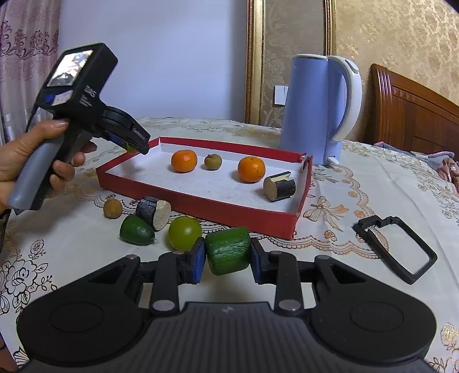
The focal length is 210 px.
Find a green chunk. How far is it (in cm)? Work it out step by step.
Position in the image: (227, 250)
Opposite edges: (225, 229), (233, 272)
Apparent size = √((233 - 225)² + (272 - 229)²) = 44 px
Actual size ≈ 2.9 cm
Depth = focal length · actual size / apparent size = 210 · 2.9 / 44 = 13.8 cm
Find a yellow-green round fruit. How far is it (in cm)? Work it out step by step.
Position in the image: (185, 233)
Opposite edges: (167, 233), (202, 233)
Apparent size = 202 - 167 = 35 px
Actual size ≈ 3.5 cm
Depth = focal length · actual size / apparent size = 210 · 3.5 / 35 = 21.0 cm
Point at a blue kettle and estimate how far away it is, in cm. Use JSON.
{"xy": [321, 109], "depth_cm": 37.8}
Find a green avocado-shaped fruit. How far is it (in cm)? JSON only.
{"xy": [136, 230], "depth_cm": 21.0}
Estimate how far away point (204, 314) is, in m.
0.053
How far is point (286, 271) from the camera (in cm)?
7.8
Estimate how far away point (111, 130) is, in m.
0.210
